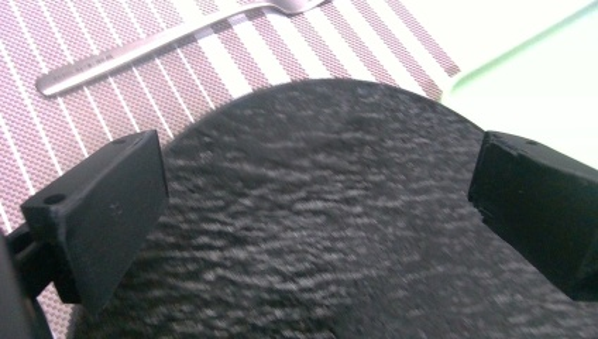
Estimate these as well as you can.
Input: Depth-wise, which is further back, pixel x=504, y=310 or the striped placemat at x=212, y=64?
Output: the striped placemat at x=212, y=64
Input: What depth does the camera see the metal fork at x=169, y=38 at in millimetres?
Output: 169mm
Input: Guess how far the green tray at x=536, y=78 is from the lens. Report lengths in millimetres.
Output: 199mm
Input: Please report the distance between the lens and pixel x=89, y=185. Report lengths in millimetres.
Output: 59mm
